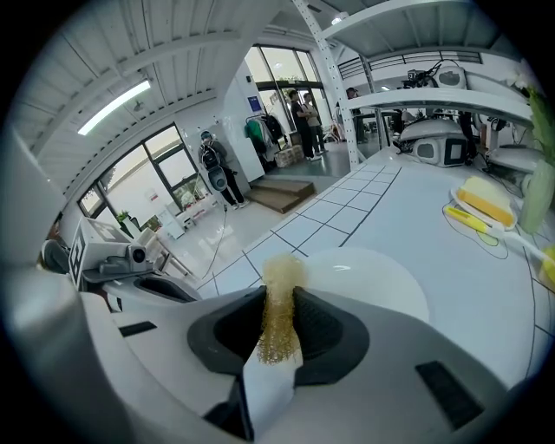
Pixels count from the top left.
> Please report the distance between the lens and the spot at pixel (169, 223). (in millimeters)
roughly 2561 mm
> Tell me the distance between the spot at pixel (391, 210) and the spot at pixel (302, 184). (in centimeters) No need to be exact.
roughly 193 cm
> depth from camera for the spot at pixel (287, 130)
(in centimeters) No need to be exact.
roughly 365 cm
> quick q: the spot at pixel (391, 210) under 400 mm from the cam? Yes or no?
yes
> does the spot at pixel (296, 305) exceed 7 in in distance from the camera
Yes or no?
no
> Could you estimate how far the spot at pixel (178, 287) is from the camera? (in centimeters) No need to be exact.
roughly 11 cm
